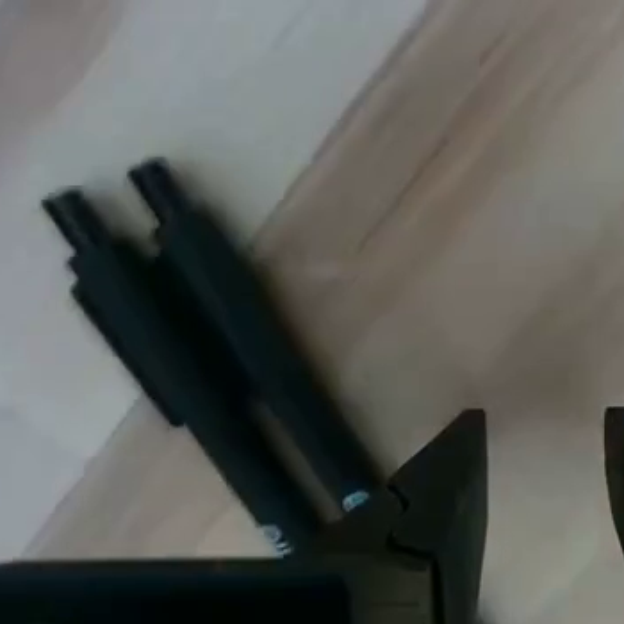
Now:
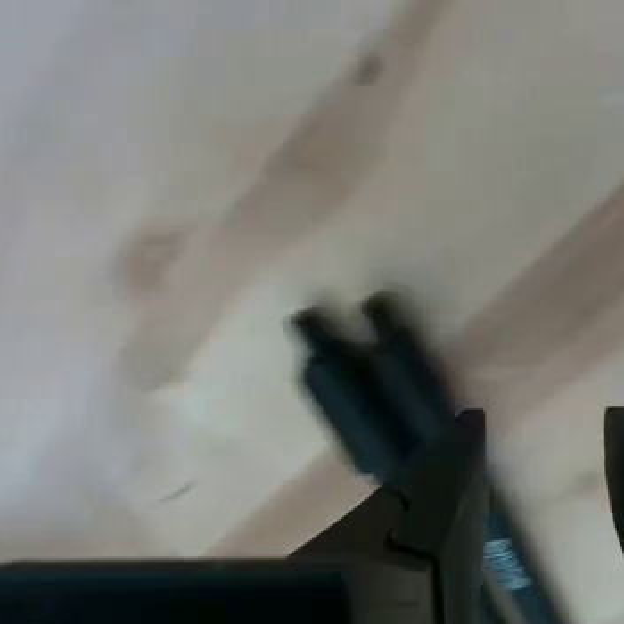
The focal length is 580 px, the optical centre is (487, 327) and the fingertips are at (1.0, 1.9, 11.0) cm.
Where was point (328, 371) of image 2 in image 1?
[115, 284]
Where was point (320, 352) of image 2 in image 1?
[87, 250]
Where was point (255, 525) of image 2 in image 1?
[60, 534]
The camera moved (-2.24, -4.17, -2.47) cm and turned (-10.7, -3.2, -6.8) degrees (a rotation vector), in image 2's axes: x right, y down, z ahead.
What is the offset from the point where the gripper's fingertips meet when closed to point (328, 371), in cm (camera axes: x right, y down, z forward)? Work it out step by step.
Same point in image 1: (115, 284)
Lens distortion: small
Without the rotation = (115, 284) rotated by (10.7, 3.2, 6.8) degrees = (160, 133)
Parallax in y = 133 - 371 = -238 px
Pixels from centre = 133 - 327 = -194 px
Depth = (focal length * move down - pixels from centre * move ahead) / parallax = (580 * (-4.17) - (-194) * (-2.47)) / (-238) = (-2418.6 - 479.18) / (-238) = -2897.78 / (-238) = 12.2 cm
Right of the camera = (x - centre x) * depth / focal length = (328 - 487) * 12.2 / 580 = -3.3 cm
Down from the camera = (y - centre y) * depth / focal length = (371 - 327) * 12.2 / 580 = 0.9 cm
From the fingertips = (right, down, depth) - fingertips = (-3.3, 0.9, 12.2) - (1.0, 1.9, 11.0) = (-4.3, -1.0, 1.2) cm
Between the fingers? maybe
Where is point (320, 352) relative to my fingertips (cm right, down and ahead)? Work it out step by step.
Same point in image 1: (87, 250)
Lens distortion: small
Without the rotation = (87, 250) rotated by (10.7, 3.2, 6.8) degrees = (133, 94)
Parallax in y = 94 - 352 = -258 px
Pixels from centre = 94 - 327 = -233 px
Depth = (focal length * move down - pixels from centre * move ahead) / parallax = (580 * (-4.17) - (-233) * (-2.47)) / (-258) = (-2418.6 - 575.51) / (-258) = -2994.11 / (-258) = 11.6 cm
Right of the camera = (x - centre x) * depth / focal length = (320 - 487) * 11.6 / 580 = -3.3 cm
Down from the camera = (y - centre y) * depth / focal length = (352 - 327) * 11.6 / 580 = 0.5 cm
From the fingertips = (right, down, depth) - fingertips = (-3.3, 0.5, 11.6) - (1.0, 1.9, 11.0) = (-4.3, -1.4, 0.6) cm
Between the fingers? maybe
